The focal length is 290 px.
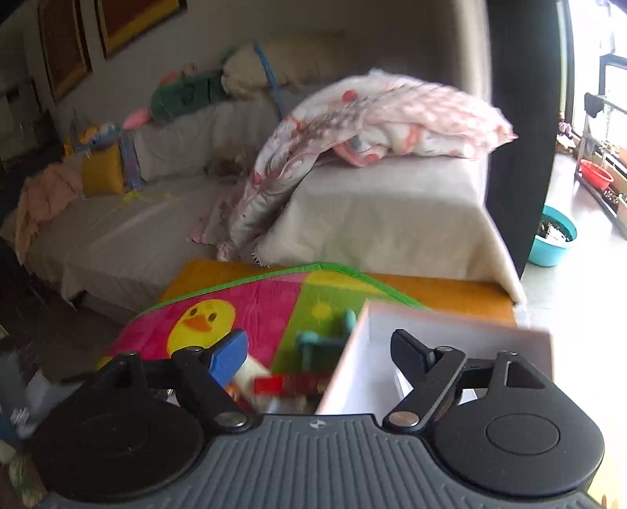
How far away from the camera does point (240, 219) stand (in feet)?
1.578

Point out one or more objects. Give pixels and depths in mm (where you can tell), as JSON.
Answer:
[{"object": "blue basin", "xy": [553, 239]}, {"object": "white box", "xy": [361, 364]}, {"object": "teal toy", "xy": [309, 338], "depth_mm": 329}, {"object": "pink-patterned blanket", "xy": [376, 118], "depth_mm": 315}, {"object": "beige sofa", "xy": [372, 212], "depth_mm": 354}]

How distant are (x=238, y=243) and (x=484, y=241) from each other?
15.58 inches

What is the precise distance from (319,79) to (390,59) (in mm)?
249

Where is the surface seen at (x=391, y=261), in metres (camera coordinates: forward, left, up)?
(0.392, -0.101, 0.004)

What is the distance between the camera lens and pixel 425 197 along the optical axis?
324 millimetres

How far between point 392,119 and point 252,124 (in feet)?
2.575

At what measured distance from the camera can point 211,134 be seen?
39.89 inches

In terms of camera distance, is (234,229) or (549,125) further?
(549,125)

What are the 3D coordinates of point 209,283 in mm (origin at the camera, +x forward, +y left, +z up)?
(453, 176, -30)

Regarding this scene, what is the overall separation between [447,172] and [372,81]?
8.01 inches

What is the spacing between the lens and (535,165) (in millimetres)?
658

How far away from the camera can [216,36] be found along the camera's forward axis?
2.945ft

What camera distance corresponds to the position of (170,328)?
0.374m

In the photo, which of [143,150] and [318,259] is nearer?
[318,259]

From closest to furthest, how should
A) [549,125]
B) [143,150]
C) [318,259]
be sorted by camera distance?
1. [318,259]
2. [549,125]
3. [143,150]

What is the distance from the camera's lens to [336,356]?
304 mm

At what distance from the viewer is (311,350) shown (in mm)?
304
